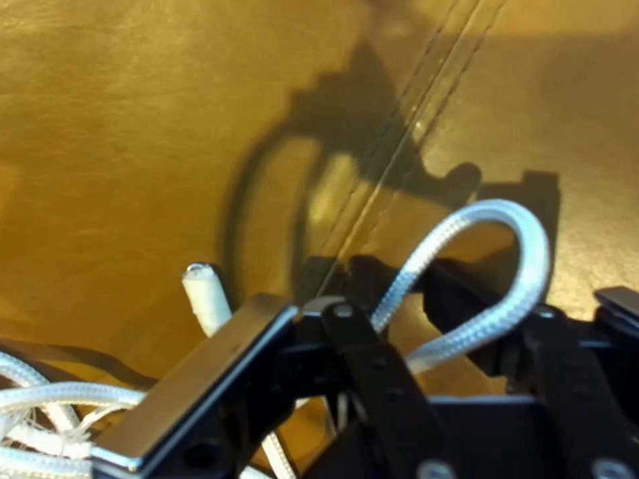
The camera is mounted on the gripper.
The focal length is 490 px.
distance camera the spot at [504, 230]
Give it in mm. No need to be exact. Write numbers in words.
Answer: one hundred sixty-four millimetres
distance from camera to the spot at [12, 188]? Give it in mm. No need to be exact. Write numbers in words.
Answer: one hundred fifty-eight millimetres
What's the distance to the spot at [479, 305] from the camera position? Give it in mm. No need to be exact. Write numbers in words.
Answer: one hundred thirty-four millimetres
